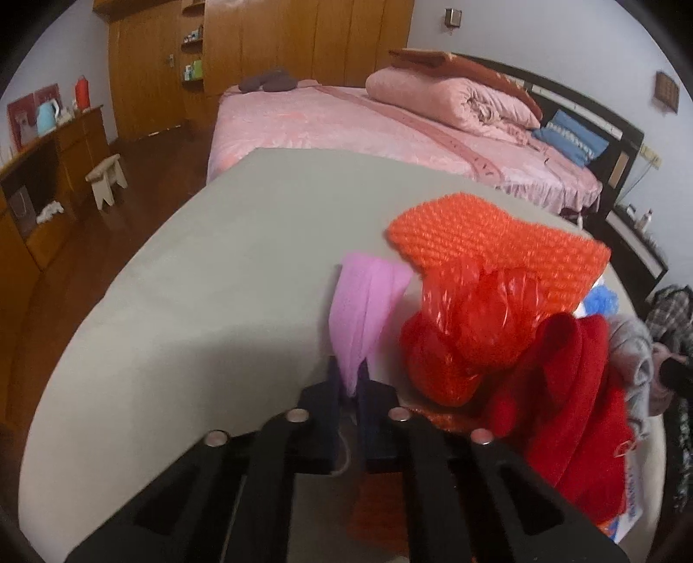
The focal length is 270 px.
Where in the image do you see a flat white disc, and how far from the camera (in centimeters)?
I can't tell, because I don't see any flat white disc.
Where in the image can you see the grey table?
<216, 282>
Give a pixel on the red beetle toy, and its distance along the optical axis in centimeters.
No red beetle toy in view, so I can't say.
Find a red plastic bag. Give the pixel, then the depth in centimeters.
<471, 320>, 8.2 cm
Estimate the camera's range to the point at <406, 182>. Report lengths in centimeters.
I'd estimate 27.1 cm.
